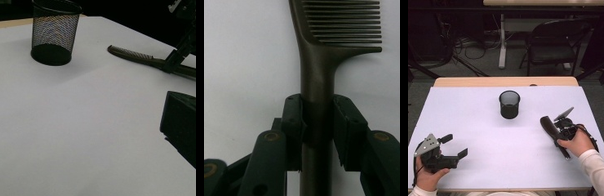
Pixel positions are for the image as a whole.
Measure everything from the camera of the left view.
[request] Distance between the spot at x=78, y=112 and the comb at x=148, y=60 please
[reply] 24.9 cm.
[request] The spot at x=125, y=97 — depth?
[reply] 31.7 cm.
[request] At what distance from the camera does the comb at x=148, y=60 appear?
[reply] 43.3 cm.
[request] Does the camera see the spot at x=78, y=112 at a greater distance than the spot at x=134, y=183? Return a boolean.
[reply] True
